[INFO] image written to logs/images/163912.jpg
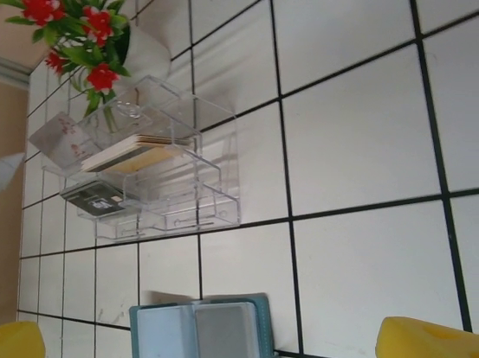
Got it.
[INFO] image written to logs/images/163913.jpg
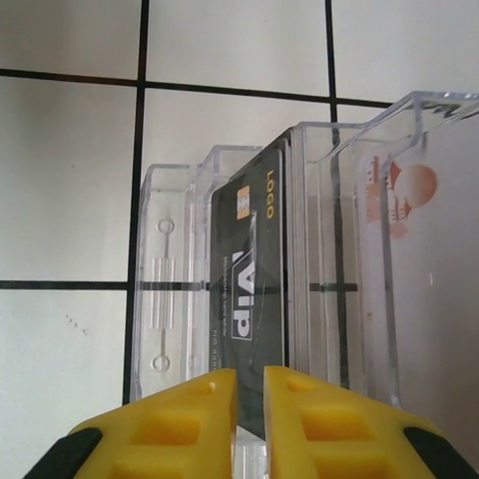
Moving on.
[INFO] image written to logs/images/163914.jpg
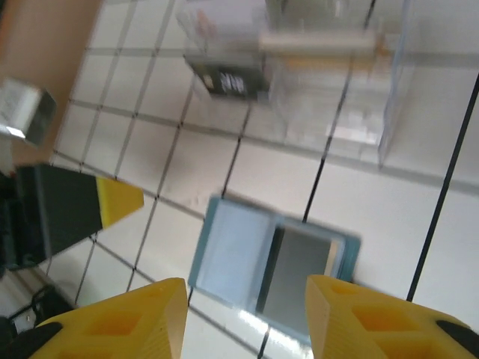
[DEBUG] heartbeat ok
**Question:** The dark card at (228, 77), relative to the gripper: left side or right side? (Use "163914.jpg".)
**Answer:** Left!

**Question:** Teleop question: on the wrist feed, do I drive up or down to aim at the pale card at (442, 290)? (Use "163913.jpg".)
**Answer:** Move up in the image.

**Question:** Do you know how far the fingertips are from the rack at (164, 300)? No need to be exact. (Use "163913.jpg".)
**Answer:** 9 cm, roughly.

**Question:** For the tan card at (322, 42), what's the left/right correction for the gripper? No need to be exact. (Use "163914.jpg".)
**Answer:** 5 cm to the right, more or less.

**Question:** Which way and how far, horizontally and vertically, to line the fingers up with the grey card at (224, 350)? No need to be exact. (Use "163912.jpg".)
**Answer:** 2 cm to the right and 16 cm down, then it's aligned.

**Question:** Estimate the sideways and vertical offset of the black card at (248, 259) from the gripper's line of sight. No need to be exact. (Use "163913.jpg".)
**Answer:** Approximately 0 cm to the left and 1 cm up.

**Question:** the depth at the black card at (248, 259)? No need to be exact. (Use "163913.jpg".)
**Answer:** It's 13 cm away.

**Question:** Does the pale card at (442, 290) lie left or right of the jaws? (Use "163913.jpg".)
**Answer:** Right.

